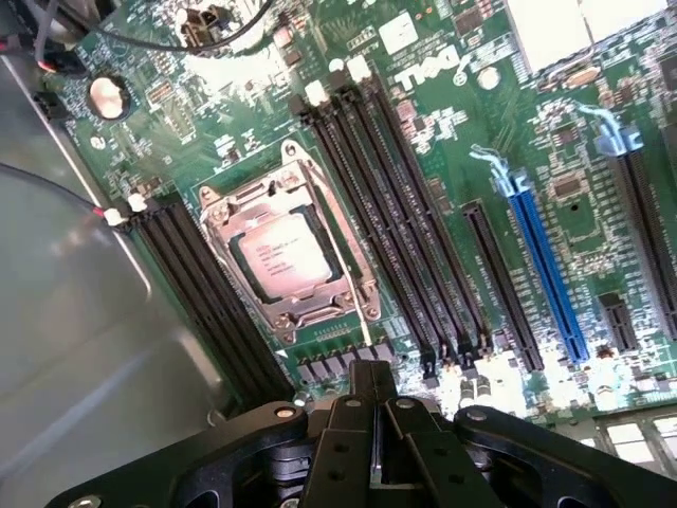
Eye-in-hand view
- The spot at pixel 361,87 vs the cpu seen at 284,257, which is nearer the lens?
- the spot at pixel 361,87
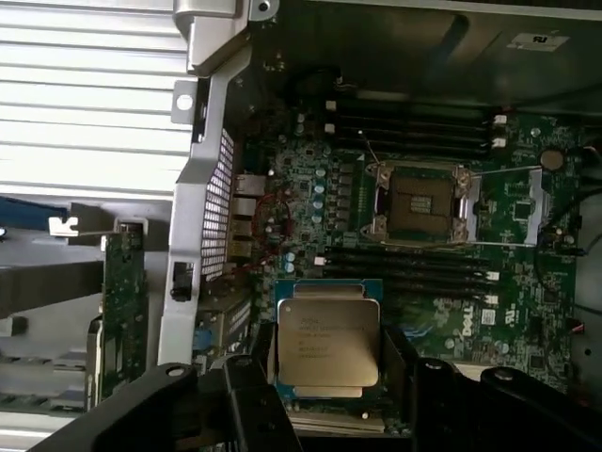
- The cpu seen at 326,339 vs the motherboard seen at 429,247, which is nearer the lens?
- the cpu
